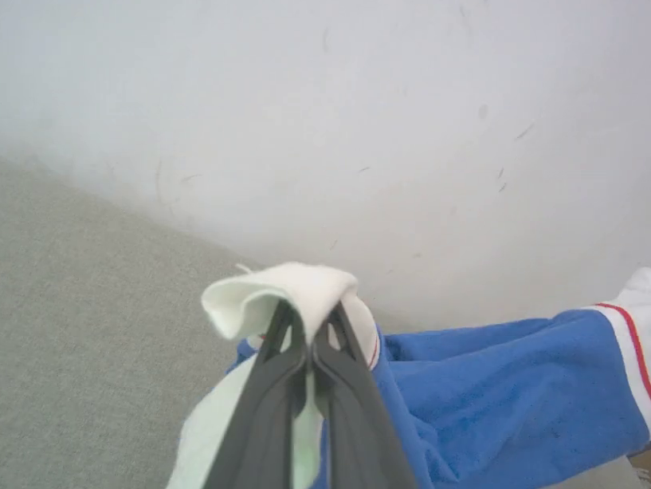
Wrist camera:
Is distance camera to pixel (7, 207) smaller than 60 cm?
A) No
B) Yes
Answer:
B
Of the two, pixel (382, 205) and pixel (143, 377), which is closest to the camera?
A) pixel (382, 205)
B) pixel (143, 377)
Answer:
B
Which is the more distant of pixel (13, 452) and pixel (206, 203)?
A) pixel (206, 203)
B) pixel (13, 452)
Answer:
A
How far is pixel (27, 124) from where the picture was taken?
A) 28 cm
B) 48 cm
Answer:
B
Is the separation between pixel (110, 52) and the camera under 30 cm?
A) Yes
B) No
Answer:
B
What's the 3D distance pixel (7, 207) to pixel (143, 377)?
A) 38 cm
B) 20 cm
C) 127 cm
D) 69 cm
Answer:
B
